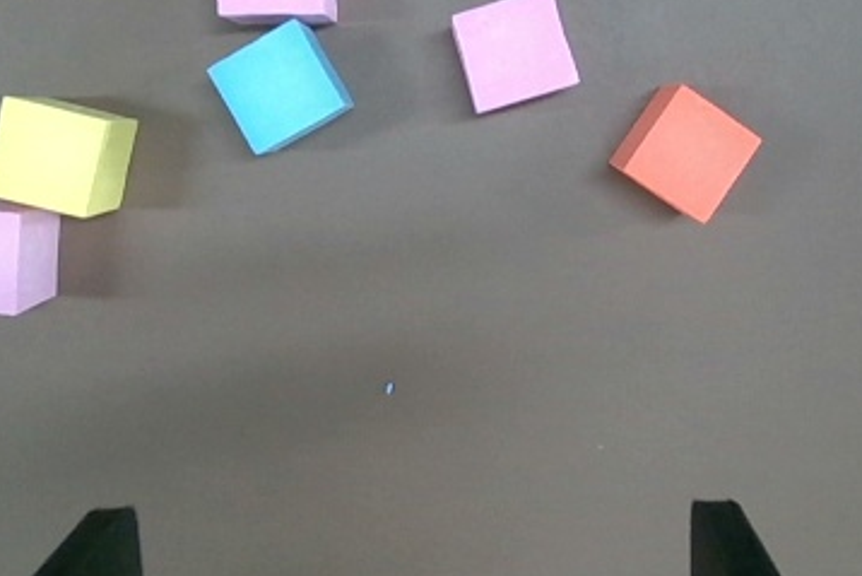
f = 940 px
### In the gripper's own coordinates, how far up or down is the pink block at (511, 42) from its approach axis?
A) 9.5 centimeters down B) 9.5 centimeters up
B) 9.5 centimeters up

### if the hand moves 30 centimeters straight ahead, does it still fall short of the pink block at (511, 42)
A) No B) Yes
B) Yes

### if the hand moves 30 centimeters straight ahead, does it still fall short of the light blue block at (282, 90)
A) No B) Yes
B) Yes

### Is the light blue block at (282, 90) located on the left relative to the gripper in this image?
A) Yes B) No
A) Yes

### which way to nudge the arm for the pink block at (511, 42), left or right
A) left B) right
B) right

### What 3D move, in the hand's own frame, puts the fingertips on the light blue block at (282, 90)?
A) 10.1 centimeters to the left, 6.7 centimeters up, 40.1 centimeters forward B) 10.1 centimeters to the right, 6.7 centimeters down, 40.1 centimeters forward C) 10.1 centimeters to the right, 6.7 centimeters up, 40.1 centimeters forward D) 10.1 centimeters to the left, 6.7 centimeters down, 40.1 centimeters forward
A) 10.1 centimeters to the left, 6.7 centimeters up, 40.1 centimeters forward

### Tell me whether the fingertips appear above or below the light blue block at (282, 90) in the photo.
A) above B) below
B) below

